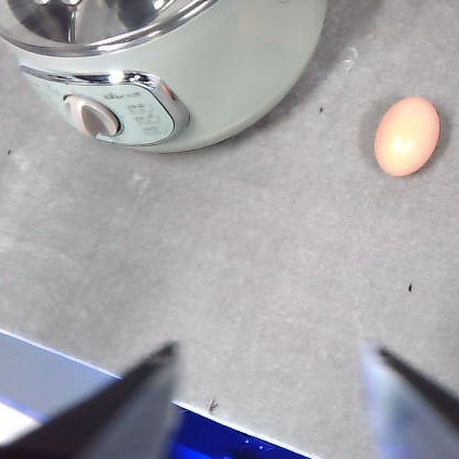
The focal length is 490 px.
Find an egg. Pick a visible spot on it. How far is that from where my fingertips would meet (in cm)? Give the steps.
Where the fingertips would meet: pixel (273, 353), depth: about 13.4 cm
Egg: pixel (408, 130), depth: about 34.1 cm
Forward = object depth - fingertip depth = 34.1 - 13.4 = 20.7 cm
Right of the fingertips: about 9.4 cm
Down from the fingertips: about -11.5 cm
Distance = sqrt(forward^2 + right^2 + down^2) = sqrt(20.7^2 + 9.4^2 + (-11.5)^2) = 25.5 cm
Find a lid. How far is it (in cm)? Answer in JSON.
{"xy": [29, 32], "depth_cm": 32.4}
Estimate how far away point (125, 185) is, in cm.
42.7
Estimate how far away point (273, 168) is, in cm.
39.7
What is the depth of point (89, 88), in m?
0.315
